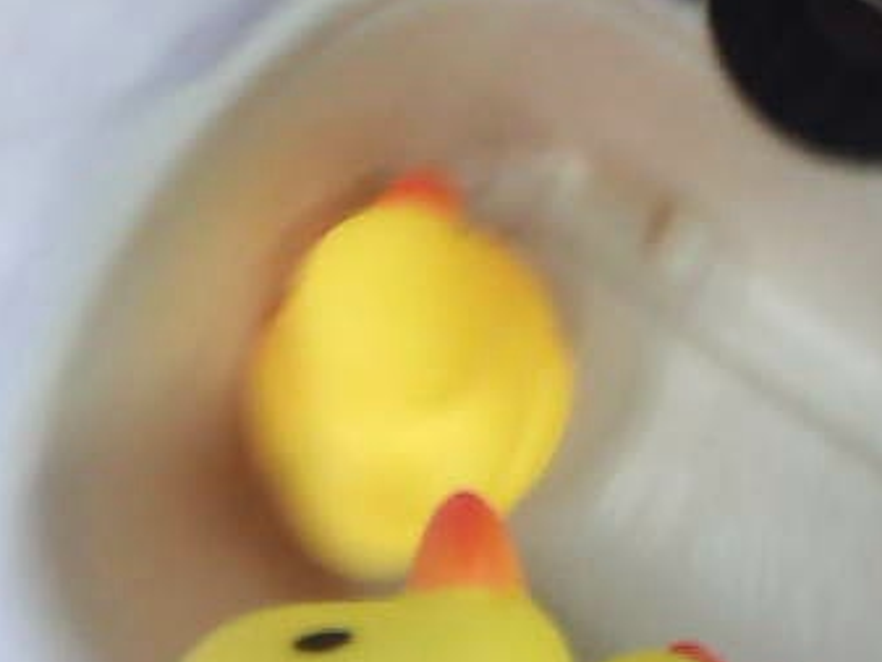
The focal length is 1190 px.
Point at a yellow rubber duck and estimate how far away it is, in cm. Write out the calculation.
Pixel: (412, 367)
Endpoints: (268, 477), (541, 283)
Size in pixels = sqrt((541 - 268)^2 + (477 - 283)^2) = 335 px
True size ≈ 4.8 cm
Depth = focal length * true size / size in pixels = 1190 * 4.8 / 335 = 17.1 cm
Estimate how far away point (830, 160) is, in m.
0.123
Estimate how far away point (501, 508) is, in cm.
17.5
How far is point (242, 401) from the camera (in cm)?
16.8
